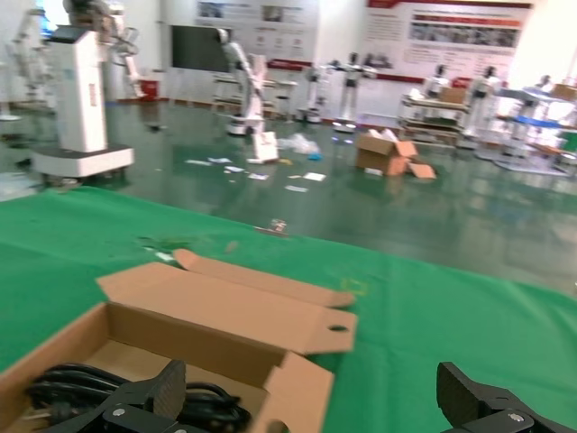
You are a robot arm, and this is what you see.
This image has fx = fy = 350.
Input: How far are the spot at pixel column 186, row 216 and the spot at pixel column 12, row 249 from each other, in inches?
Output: About 12.2 inches.
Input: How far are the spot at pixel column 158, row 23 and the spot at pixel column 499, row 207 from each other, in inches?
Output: About 232.9 inches.
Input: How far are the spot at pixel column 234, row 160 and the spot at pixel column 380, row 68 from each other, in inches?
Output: About 128.1 inches.
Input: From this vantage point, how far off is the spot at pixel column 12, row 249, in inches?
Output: Somewhere near 22.4 inches.
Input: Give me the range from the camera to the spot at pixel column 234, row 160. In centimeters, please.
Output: Roughly 412.9 centimeters from the viewpoint.
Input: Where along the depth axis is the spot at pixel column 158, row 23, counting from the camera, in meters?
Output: I'd say 5.936 meters.
